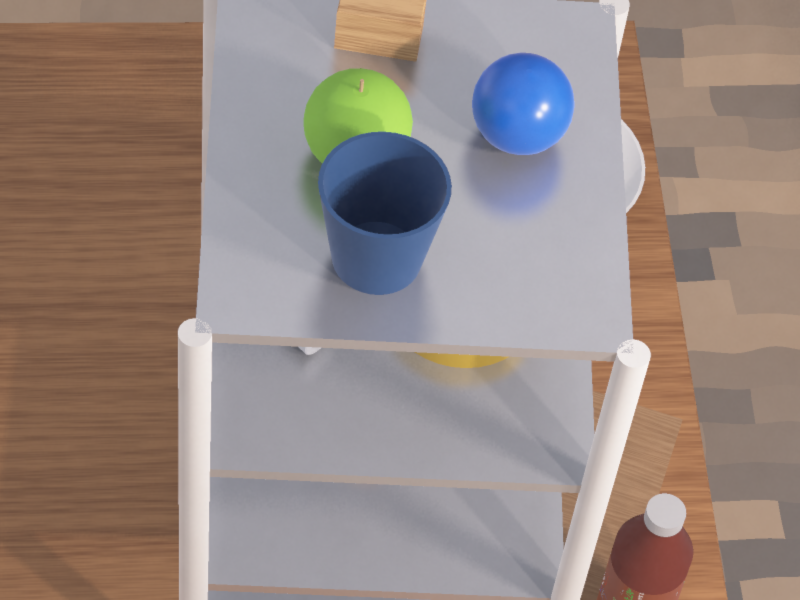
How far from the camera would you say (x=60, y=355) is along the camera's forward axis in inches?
81.83

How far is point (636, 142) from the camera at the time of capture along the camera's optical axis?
2.210 metres

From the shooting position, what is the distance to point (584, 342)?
1.512 meters

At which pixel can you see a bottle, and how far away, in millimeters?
(650, 554), 1831 millimeters

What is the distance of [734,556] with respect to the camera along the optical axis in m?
2.718

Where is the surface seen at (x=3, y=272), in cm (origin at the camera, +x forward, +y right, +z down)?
(212.3, -34.9, -2.4)

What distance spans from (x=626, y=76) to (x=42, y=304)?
1.980ft

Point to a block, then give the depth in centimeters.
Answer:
[380, 27], 160.7 centimeters

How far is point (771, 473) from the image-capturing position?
9.134ft

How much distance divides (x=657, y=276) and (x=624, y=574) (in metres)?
0.398

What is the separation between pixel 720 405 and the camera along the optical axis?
283.2 cm

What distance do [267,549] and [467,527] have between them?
5.95 inches

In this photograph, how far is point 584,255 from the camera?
1550 millimetres

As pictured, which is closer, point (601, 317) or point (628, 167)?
point (601, 317)

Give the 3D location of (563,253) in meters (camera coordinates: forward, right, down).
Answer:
(1.549, 0.105, -0.030)

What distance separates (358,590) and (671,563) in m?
0.245

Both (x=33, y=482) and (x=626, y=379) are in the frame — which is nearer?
(x=626, y=379)

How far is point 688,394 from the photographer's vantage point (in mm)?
2103

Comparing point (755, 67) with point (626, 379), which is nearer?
point (626, 379)
